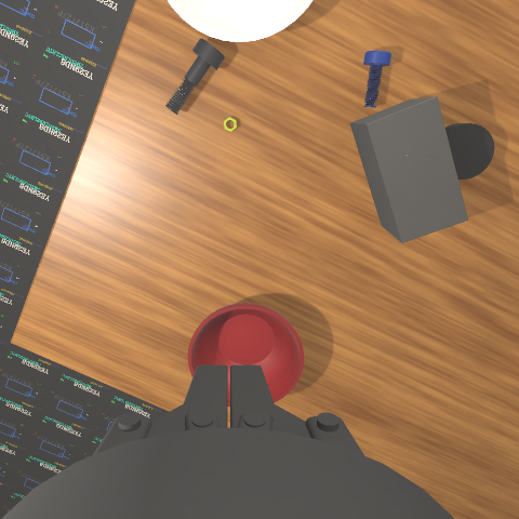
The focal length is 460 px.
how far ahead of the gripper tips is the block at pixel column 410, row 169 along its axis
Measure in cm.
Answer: 20.6cm.
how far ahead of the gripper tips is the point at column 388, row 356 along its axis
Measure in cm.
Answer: 26.7cm.
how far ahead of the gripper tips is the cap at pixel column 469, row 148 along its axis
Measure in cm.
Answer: 24.2cm.
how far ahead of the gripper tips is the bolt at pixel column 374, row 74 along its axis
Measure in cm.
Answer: 24.7cm.
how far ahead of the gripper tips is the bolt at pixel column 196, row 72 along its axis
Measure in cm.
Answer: 25.0cm.
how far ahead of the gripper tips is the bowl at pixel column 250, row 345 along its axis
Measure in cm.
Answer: 26.8cm.
